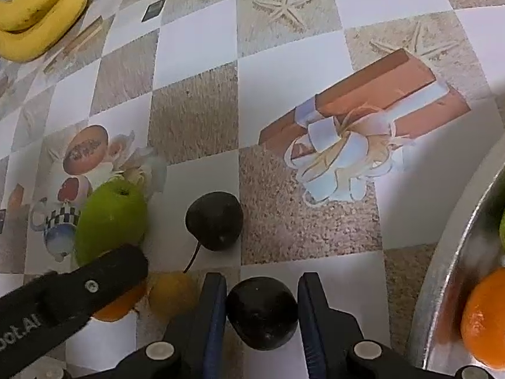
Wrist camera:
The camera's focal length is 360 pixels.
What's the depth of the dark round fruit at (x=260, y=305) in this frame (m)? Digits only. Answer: 0.116
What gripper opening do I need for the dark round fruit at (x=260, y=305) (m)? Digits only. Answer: 0.023
